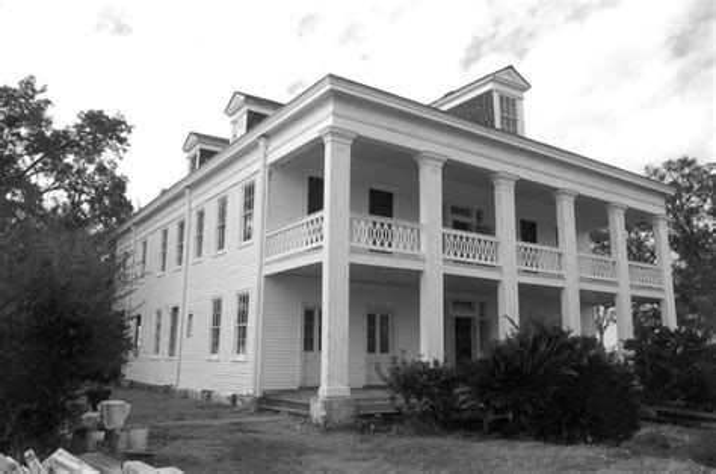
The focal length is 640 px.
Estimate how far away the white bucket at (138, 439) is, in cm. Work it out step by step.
Opposite edges: (138, 427), (138, 451)
Real span ≈ 33.6 cm
Apparent span = 451 - 427 = 24 px
Depth = focal length × real span / apparent span = 640 × 33.6 / 24 = 896.0 cm
